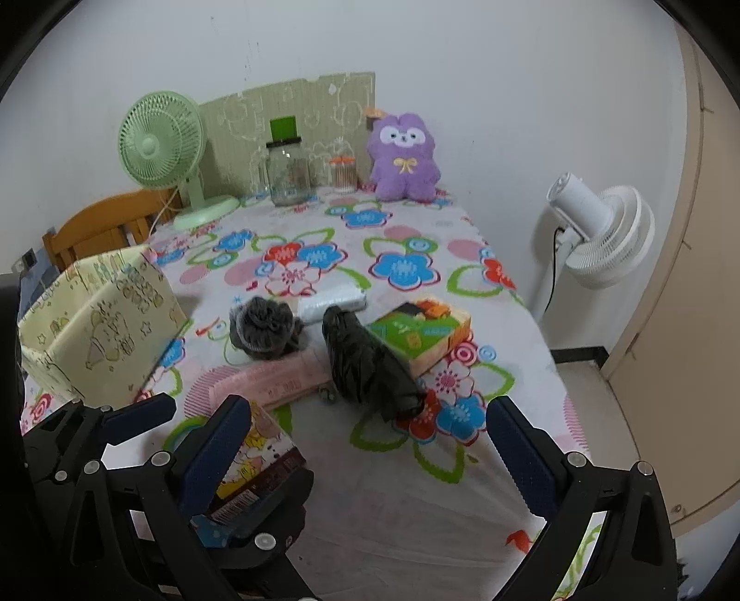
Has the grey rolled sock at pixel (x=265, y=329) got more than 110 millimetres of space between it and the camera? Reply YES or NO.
YES
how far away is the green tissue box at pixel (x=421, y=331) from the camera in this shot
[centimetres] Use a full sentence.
The camera is separated from the green tissue box at pixel (x=421, y=331) by 20.5 centimetres.
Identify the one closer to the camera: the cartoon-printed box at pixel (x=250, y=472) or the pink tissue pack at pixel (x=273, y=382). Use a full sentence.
Depth-wise, of the cartoon-printed box at pixel (x=250, y=472) and the pink tissue pack at pixel (x=273, y=382), the nearer is the cartoon-printed box.
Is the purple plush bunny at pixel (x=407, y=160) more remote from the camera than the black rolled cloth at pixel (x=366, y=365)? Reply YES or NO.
YES
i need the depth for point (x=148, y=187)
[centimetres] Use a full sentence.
In this image, the depth of point (x=148, y=187) is roughly 42.6 centimetres.
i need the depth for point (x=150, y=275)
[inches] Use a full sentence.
In this image, the depth of point (x=150, y=275) is roughly 8.2 inches.
